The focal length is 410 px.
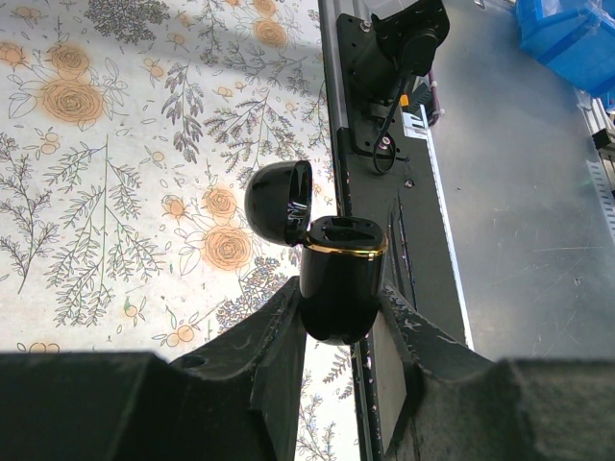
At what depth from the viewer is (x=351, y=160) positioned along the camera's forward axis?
0.441m

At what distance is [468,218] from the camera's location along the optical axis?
48.2cm

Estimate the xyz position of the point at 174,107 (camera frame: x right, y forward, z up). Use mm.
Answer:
(-119, 387, 112)

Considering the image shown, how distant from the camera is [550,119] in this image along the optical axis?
640mm

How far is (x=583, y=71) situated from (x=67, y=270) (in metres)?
0.820

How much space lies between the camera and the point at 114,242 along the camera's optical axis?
1.069ft

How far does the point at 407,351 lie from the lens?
0.080m

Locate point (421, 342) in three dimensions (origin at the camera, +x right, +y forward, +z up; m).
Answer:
(0.024, 0.085, -0.024)

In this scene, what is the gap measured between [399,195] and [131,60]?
29.1cm

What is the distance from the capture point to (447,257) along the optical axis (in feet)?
1.458

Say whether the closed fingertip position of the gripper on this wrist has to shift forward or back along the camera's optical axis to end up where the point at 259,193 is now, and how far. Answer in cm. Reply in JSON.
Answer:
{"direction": "back", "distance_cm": 4.6}

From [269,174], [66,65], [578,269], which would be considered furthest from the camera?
[578,269]

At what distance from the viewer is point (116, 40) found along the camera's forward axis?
389 millimetres

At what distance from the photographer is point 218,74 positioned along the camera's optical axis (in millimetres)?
419

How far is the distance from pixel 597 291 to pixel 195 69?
576 mm

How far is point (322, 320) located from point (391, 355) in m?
0.029

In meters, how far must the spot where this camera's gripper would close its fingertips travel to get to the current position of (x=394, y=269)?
0.275

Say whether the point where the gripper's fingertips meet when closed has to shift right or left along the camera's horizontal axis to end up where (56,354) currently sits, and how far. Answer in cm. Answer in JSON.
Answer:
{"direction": "left", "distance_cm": 3.3}

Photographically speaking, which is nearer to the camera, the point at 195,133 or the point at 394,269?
the point at 195,133

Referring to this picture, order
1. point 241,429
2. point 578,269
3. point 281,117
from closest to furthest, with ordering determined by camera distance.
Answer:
point 241,429 < point 281,117 < point 578,269

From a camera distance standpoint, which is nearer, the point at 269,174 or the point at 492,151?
the point at 269,174

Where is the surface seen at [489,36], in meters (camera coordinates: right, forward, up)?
(0.300, 0.654, 0.319)

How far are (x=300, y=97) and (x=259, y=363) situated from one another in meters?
0.412

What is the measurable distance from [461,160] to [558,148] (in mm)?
229

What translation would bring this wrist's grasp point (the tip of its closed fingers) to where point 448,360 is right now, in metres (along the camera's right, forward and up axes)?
(0.014, -0.075, -0.004)

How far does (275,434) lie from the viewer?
3.08 inches
